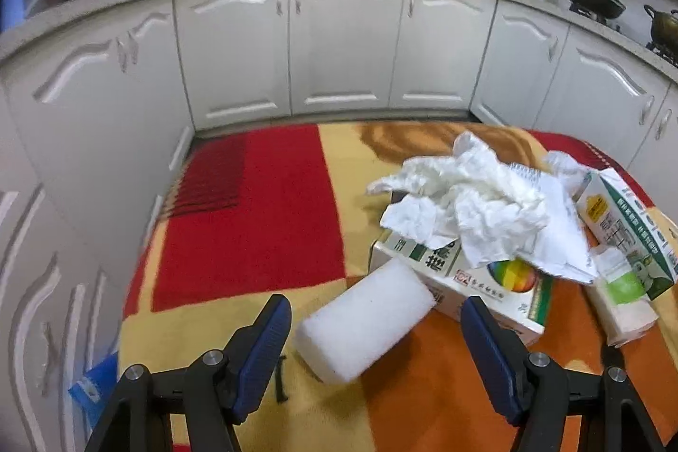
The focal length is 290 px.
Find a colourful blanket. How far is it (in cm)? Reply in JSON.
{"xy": [402, 451], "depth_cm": 10.7}
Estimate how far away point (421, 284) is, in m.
0.130
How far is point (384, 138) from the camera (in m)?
0.270
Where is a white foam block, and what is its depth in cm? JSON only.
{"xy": [354, 329], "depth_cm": 10.7}
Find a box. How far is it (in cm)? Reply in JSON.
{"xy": [521, 306], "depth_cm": 13.5}
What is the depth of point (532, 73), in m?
0.947
